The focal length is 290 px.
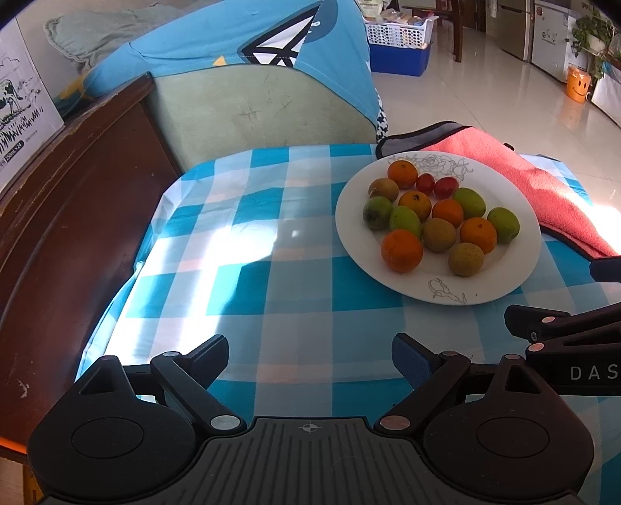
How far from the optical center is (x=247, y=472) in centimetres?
4.4

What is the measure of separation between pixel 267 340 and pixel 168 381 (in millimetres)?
147

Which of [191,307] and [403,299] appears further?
[191,307]

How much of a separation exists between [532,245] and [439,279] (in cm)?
10.3

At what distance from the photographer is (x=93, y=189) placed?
0.241 metres

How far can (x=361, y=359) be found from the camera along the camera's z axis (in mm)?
198

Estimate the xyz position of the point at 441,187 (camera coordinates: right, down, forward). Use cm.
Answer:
(12.9, -8.1, 26.0)

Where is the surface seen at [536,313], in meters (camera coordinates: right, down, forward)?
(0.117, 0.023, 0.115)

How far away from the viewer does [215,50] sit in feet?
0.889

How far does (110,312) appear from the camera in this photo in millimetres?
259

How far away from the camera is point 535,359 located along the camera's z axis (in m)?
0.076

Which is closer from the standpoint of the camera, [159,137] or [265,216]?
[265,216]

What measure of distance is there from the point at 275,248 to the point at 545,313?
0.762 ft

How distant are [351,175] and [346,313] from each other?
18.8cm

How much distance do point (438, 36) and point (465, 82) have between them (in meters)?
1.623

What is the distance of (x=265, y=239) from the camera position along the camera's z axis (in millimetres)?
288

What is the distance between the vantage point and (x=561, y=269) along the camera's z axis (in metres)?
0.204

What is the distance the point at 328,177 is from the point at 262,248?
5.09 inches

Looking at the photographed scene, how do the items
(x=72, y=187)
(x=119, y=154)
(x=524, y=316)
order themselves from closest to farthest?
(x=524, y=316) < (x=72, y=187) < (x=119, y=154)

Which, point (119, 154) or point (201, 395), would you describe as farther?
point (119, 154)

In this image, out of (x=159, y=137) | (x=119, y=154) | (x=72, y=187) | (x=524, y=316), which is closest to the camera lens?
(x=524, y=316)

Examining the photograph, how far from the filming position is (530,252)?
0.660 ft

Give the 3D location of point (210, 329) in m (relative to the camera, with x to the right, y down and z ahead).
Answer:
(-0.087, 0.052, 0.235)
